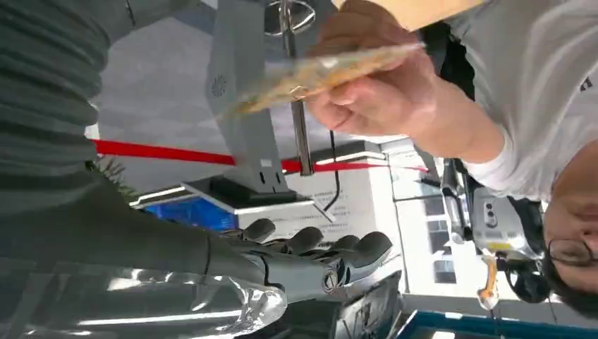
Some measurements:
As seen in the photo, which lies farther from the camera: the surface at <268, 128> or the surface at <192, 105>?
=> the surface at <192, 105>
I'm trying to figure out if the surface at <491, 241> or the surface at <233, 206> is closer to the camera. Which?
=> the surface at <233, 206>
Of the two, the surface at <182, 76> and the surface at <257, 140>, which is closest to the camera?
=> the surface at <257, 140>
